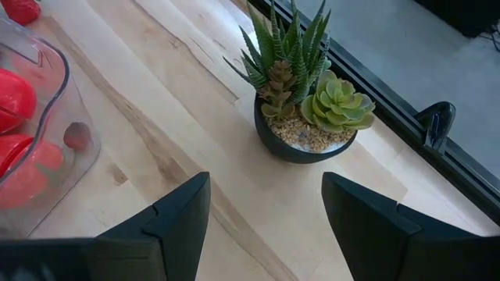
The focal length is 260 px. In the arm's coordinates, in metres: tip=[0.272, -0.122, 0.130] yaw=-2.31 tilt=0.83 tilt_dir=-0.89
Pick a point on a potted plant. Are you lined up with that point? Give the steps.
Potted plant: at (311, 110)
Where the gripper would land if lowered straight down: (235, 227)
Error right in the image: about 0.056 m
Error up in the image: about 0.090 m
Image right, in the arm's axes = (cos(yaw), sin(yaw)) = (cos(-2.31), sin(-2.31)) = (-0.674, -0.739)
Image up, in the arm's axes = (-sin(yaw), cos(yaw)) = (0.739, -0.674)
Move = error right * image right + error up * image up = 0.056 * (-0.674, -0.739) + 0.090 * (0.739, -0.674) = (0.029, -0.102) m
New position = tip + move = (0.272, -0.122) + (0.029, -0.102) = (0.301, -0.224) m
Length of the move = sqrt(0.029^2 + (-0.102)^2) = 0.106 m
Lined up (within 0.02 m)? 0.106 >= 0.02, so no
